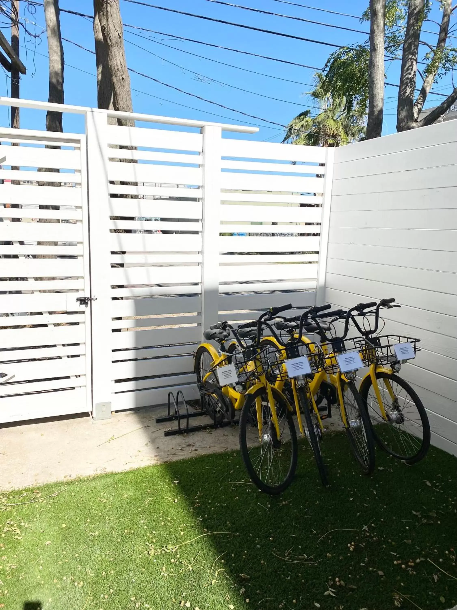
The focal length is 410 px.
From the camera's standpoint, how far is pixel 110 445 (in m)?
3.28

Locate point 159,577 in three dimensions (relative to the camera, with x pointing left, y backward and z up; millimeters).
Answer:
(341, -2029, -1343)

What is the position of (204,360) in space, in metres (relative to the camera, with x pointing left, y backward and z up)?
(0.22, -3.79, -0.51)

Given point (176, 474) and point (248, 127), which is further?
point (248, 127)

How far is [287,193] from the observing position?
438 centimetres

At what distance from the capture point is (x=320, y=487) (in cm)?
274

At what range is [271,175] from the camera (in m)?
4.02

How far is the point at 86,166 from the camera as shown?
11.1ft

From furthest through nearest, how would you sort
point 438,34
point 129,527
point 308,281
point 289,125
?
point 289,125 > point 438,34 > point 308,281 > point 129,527

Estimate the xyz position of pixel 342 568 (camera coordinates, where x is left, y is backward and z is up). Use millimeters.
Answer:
(-582, -2109, -1350)

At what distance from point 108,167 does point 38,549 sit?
108 inches

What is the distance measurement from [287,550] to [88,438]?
188 centimetres

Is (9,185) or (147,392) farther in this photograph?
(147,392)

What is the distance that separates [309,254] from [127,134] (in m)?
2.14

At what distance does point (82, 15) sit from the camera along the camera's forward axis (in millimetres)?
10242

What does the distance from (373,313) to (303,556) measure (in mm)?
1812

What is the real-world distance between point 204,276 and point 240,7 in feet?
36.0

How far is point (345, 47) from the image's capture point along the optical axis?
928cm

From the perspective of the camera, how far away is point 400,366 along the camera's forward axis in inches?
122

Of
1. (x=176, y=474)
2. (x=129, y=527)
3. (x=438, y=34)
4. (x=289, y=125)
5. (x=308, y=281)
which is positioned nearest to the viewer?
(x=129, y=527)

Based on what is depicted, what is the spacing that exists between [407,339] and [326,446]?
1.10m

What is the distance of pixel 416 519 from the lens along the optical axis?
2463 millimetres
